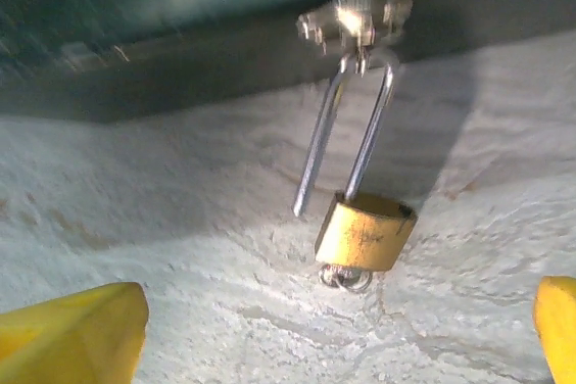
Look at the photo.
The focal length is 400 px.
Input: How far does the clasp @ (352, 16) lie from the point of view of this shot?
A) 17.4cm
B) 8.1cm
Output: B)
Input: What's the lateral misalignment of the key @ (344, 277) relative to the jaws?
Output: Right by 0.3cm
Input: How far should the end effector advance along its axis to be level with the key @ (344, 277)?
A) 5.0cm
B) 9.4cm
Output: A)
Input: Gripper-to-clasp @ (352, 16) alignment offset, please.
A) right by 0.3cm and down by 6.1cm
B) right by 0.3cm and up by 6.1cm
Output: B)
Input: How far to go forward till I'm level with the padlock @ (364, 231)?
A) 4.2cm
B) 2.1cm
C) 3.0cm
Output: A)
